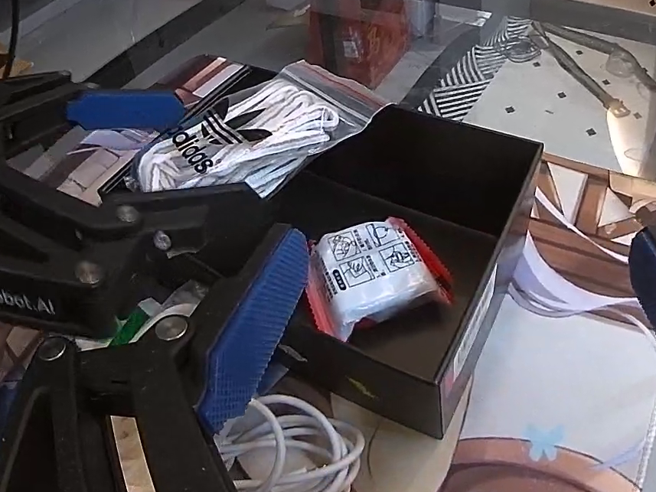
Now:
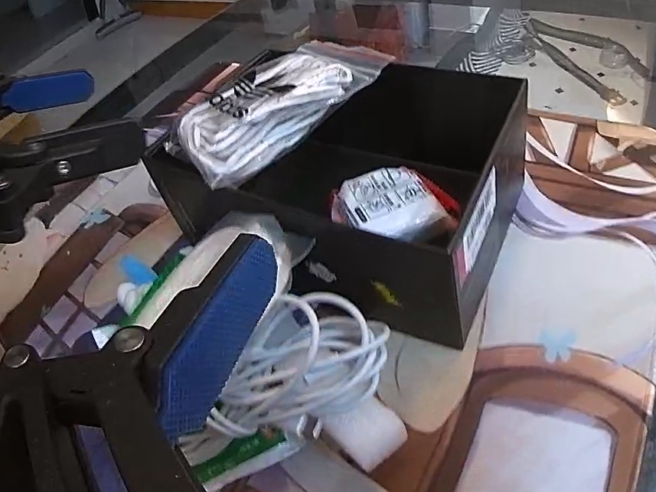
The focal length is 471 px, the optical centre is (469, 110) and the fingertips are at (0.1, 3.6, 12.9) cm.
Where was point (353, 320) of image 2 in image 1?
[321, 429]
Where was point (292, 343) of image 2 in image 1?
[256, 437]
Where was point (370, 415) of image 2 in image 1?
out of view
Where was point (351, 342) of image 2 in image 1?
[320, 446]
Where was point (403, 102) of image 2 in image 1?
[397, 150]
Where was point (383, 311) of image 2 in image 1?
[359, 398]
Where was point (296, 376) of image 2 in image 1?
[261, 487]
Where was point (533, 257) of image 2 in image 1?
[526, 336]
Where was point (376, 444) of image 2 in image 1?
out of view
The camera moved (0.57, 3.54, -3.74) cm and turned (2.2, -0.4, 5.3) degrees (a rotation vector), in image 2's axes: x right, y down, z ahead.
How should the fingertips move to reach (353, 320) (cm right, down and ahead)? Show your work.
In image 1: (321, 429)
Lens distortion: too large to triangulate
Estimated depth ≈ 15.5 cm
Right of the camera ≈ -4.2 cm
Down from the camera ≈ 7.6 cm
From the fingertips = (right, down, depth) - fingertips = (-4.2, 7.6, 15.5) - (0.1, 3.6, 12.9) = (-4.3, 4.0, 2.6) cm
Between the fingers? no
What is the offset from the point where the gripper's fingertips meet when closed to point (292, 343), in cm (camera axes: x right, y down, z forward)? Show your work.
In image 1: (256, 437)
Lens distortion: too large to triangulate
Estimated depth ≈ 14.8 cm
Right of the camera ≈ -6.5 cm
Down from the camera ≈ 8.5 cm
From the fingertips = (right, down, depth) - fingertips = (-6.5, 8.5, 14.8) - (0.1, 3.6, 12.9) = (-6.6, 4.9, 1.9) cm
Between the fingers? no
